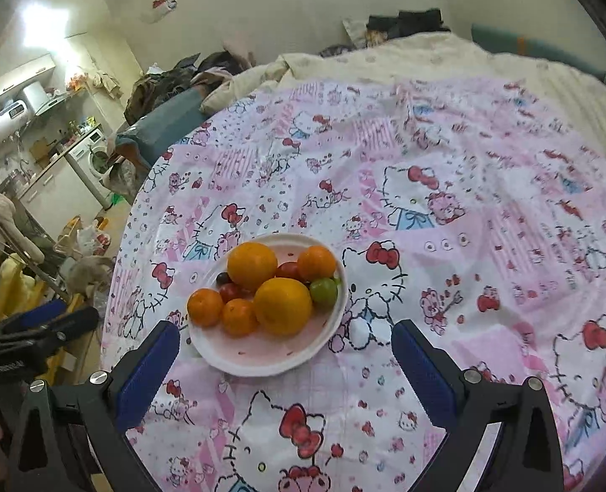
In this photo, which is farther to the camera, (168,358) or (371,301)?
(371,301)

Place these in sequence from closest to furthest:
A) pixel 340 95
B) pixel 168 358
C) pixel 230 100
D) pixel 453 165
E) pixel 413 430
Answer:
pixel 168 358, pixel 413 430, pixel 453 165, pixel 340 95, pixel 230 100

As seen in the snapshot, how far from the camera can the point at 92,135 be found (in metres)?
1.919

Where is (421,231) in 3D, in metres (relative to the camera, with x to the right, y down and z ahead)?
(0.149, -0.018, 0.300)

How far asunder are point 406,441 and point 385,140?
0.472 meters

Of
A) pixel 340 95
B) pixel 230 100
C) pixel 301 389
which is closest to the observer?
pixel 301 389

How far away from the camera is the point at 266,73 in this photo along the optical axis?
2.792 ft

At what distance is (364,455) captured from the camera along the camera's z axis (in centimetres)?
15.6

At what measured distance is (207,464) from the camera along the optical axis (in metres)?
0.176

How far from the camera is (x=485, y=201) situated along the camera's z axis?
0.276 metres

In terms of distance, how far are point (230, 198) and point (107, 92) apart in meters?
3.083

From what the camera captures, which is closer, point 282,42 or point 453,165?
point 453,165

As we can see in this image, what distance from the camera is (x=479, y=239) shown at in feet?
0.848

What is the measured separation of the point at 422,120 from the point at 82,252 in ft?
7.132

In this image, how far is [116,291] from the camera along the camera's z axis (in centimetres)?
41.5

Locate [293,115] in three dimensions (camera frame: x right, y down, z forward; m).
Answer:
(-0.020, -0.326, 0.592)

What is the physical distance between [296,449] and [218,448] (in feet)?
0.276

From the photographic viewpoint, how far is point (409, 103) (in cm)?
45.5

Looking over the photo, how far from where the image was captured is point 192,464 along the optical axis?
0.574 feet

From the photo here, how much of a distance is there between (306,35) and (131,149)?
1.298 meters

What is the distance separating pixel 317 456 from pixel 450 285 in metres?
0.216

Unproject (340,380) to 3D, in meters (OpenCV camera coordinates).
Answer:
(0.037, 0.126, 0.219)

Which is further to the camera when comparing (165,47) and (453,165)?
(165,47)
